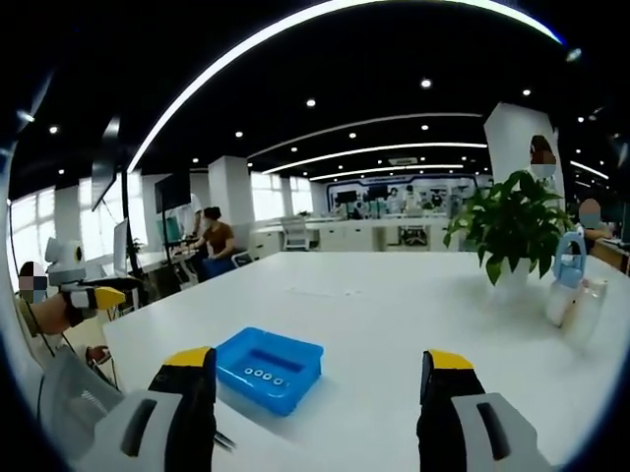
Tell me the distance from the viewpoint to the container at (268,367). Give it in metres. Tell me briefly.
0.32 m or so.
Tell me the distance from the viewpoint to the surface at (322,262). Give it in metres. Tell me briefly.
1.03 m or so.
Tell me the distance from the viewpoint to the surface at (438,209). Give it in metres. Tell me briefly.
4.67 m or so.
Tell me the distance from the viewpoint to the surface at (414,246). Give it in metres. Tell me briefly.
4.41 m or so.
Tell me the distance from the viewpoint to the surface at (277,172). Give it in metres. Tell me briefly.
5.32 m or so.
